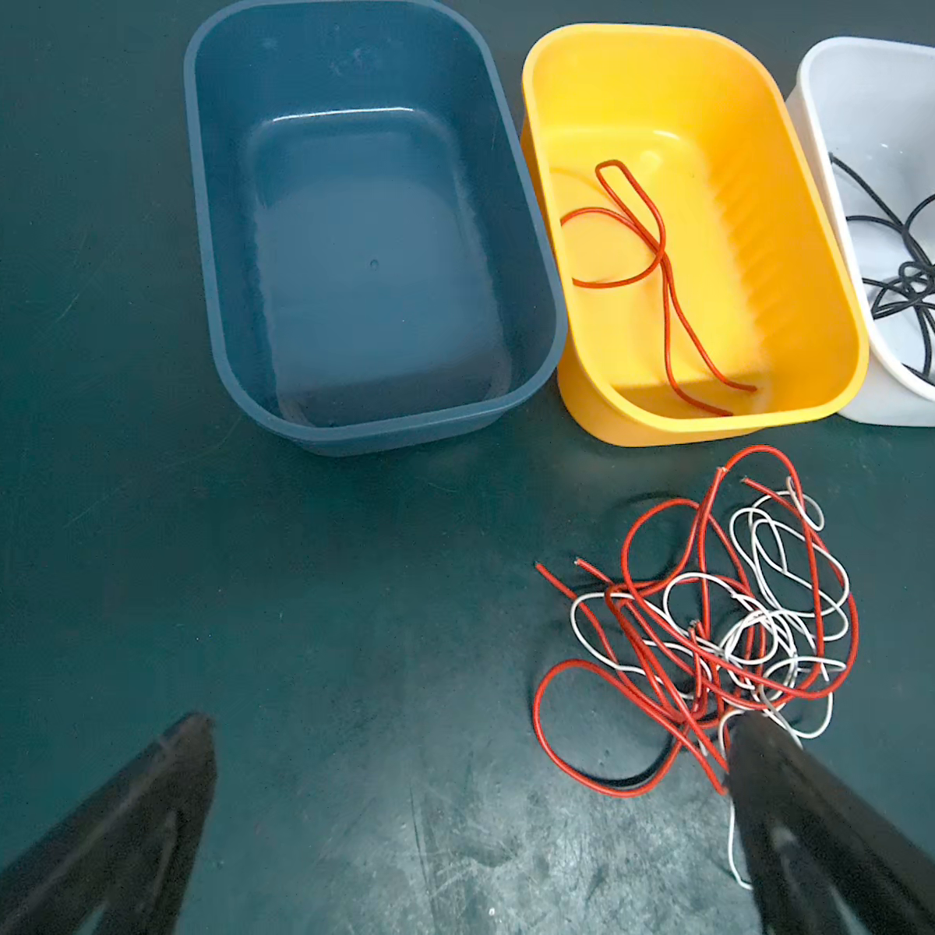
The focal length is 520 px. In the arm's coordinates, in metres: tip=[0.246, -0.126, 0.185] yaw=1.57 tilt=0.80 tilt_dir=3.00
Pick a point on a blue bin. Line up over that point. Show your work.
Blue bin: at (386, 309)
Going straight down, the gripper lands at: (422, 682)
Offset right in the image ≈ -0.026 m
Offset up in the image ≈ 0.193 m
Image right, in the arm's axes = (cos(yaw), sin(yaw)) = (cos(1.57), sin(1.57)) = (0.001, 1.000)
Image up, in the arm's axes = (-sin(yaw), cos(yaw)) = (-1.000, 0.001)
Move = offset right · image right + offset up · image up = -0.026 · (0.001, 1.000) + 0.193 · (-1.000, 0.001) = (-0.193, -0.026) m
New position = tip + move = (0.246, -0.126) + (-0.193, -0.026) = (0.053, -0.152) m
Length of the move = √((-0.193)² + (-0.026)²) = 0.195 m
Lined up already (within 0.02 m)? 0.195 ≥ 0.02, so no
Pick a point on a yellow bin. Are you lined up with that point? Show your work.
Yellow bin: at (661, 99)
Going straight down, the gripper lands at: (422, 682)
Offset right in the image ≈ 0.152 m
Offset up in the image ≈ 0.342 m
Image right, in the arm's axes = (cos(yaw), sin(yaw)) = (cos(1.57), sin(1.57)) = (0.001, 1.000)
Image up, in the arm's axes = (-sin(yaw), cos(yaw)) = (-1.000, 0.001)
Move = offset right · image right + offset up · image up = 0.152 · (0.001, 1.000) + 0.342 · (-1.000, 0.001) = (-0.342, 0.152) m
New position = tip + move = (0.246, -0.126) + (-0.342, 0.152) = (-0.096, 0.026) m
Length of the move = √((-0.342)² + 0.152²) = 0.374 m
Lined up (within 0.02 m)? 0.374 ≥ 0.02, so no
